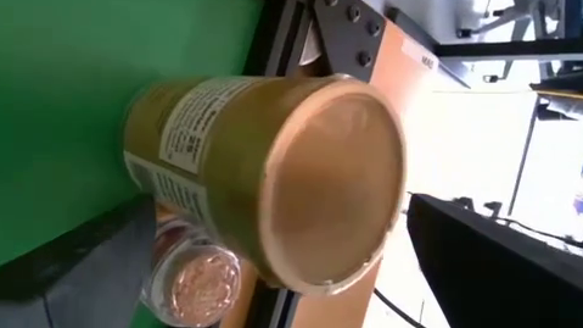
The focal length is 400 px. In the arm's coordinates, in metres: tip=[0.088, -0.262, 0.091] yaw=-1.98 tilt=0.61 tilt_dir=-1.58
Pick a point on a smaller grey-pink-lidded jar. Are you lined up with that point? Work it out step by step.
Smaller grey-pink-lidded jar: pixel (202, 284)
Going straight down, the gripper lands at: (284, 213)
Offset right in the image ≈ -0.006 m
Offset up in the image ≈ -0.036 m
Image right, in the arm's axes = (cos(yaw), sin(yaw)) = (cos(-1.98), sin(-1.98)) = (-0.398, -0.917)
Image up, in the arm's axes = (-sin(yaw), cos(yaw)) = (0.917, -0.398)
Move = offset right × image right + offset up × image up = -0.006 × (-0.398, -0.917) + (-0.036) × (0.917, -0.398) = (-0.031, 0.020) m
Goal = tip + move = (0.088, -0.262) + (-0.031, 0.020) = (0.057, -0.242) m
Distance to move = √((-0.031)² + 0.020²) = 0.037 m
Lined up (within 0.02 m)? 0.037 ≥ 0.02, so no
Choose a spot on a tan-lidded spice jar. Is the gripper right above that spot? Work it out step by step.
Tan-lidded spice jar: pixel (326, 190)
Going straight down, the gripper lands at: (284, 213)
Offset right in the image ≈ 0.004 m
Offset up in the image ≈ 0.008 m
Image right, in the arm's axes = (cos(yaw), sin(yaw)) = (cos(-1.98), sin(-1.98)) = (-0.398, -0.917)
Image up, in the arm's axes = (-sin(yaw), cos(yaw)) = (0.917, -0.398)
Move = offset right × image right + offset up × image up = 0.004 × (-0.398, -0.917) + 0.008 × (0.917, -0.398) = (0.006, -0.007) m
Goal = tip + move = (0.088, -0.262) + (0.006, -0.007) = (0.094, -0.269) m
Distance to move = √(0.006² + (-0.007)²) = 0.009 m
Lined up (within 0.02 m)? 0.009 < 0.02, so yes
